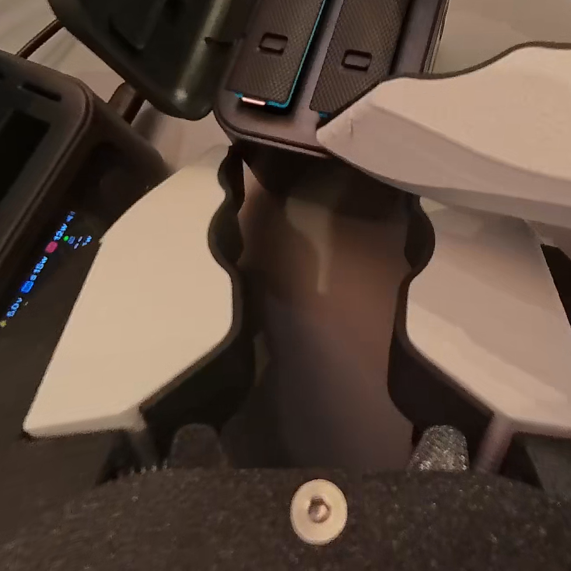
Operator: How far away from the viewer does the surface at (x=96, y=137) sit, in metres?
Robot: 0.116
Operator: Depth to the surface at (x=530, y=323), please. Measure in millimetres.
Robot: 76
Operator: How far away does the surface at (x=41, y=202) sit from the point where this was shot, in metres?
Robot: 0.112
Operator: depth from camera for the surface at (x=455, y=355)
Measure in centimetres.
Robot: 7.2
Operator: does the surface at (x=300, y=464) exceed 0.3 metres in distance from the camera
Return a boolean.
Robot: false
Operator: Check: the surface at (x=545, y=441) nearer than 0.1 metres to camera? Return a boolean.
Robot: true
